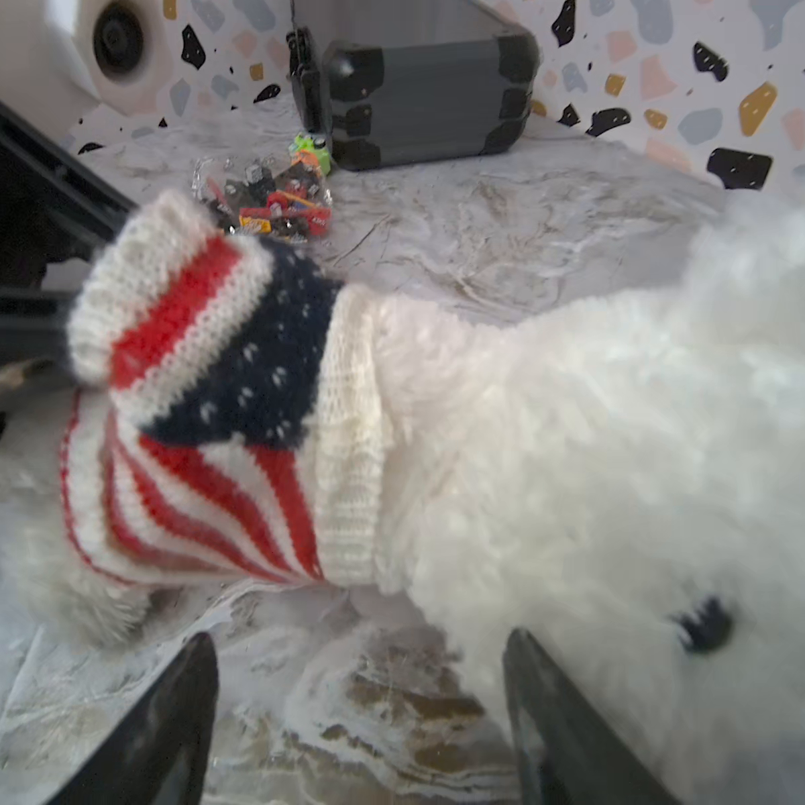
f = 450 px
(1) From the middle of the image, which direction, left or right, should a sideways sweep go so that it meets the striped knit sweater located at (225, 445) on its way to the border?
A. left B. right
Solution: A
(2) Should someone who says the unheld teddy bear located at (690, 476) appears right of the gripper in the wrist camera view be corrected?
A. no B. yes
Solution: A
